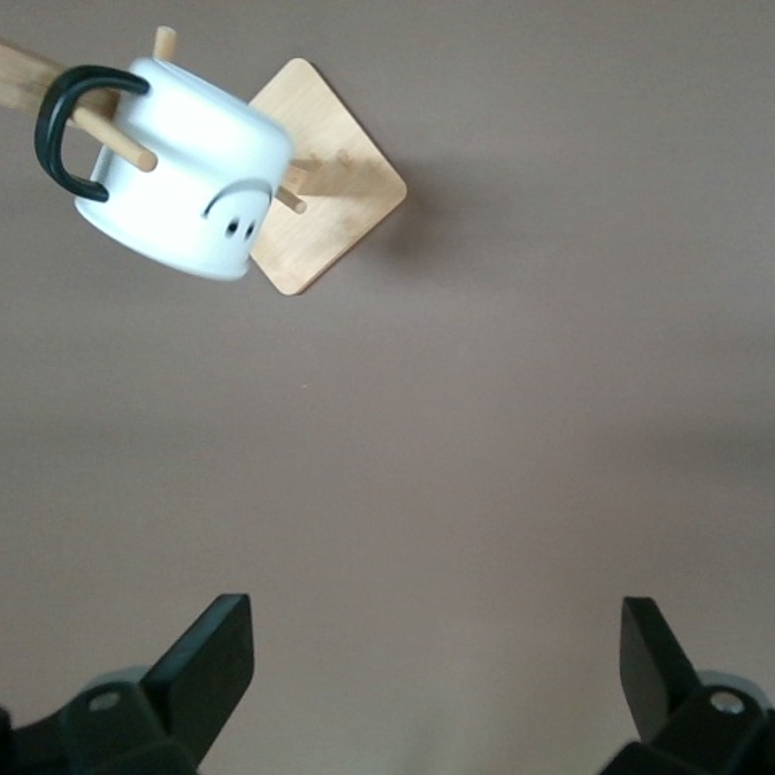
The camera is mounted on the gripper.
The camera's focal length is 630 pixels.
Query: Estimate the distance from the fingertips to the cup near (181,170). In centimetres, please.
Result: About 26.6 centimetres.
